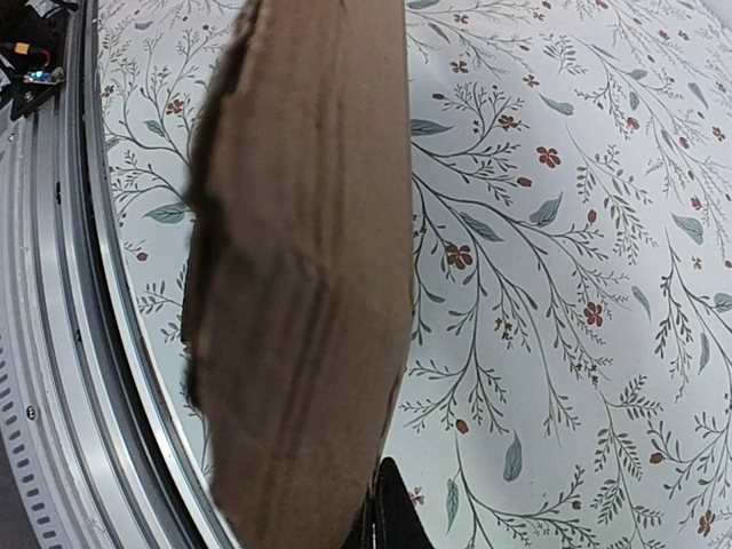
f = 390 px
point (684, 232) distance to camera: 8.3 inches
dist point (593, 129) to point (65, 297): 15.5 inches
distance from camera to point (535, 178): 8.9 inches
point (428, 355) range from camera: 7.8 inches
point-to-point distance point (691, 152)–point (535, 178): 6.3 inches
